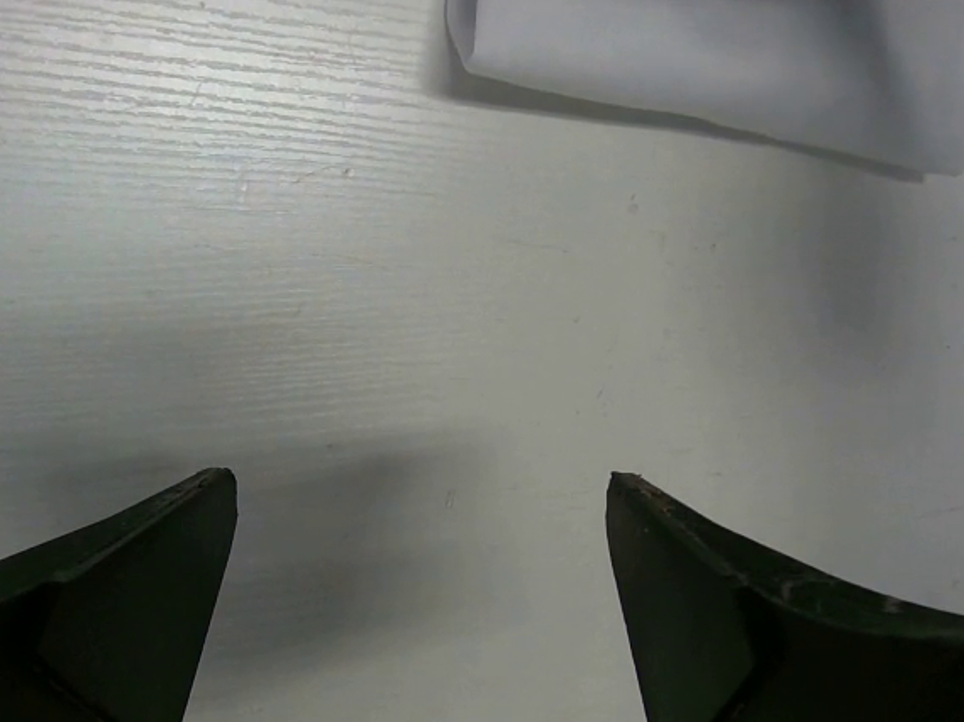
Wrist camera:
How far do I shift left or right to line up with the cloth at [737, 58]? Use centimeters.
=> Right 10 cm.
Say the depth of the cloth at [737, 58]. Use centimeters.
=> 22 cm.
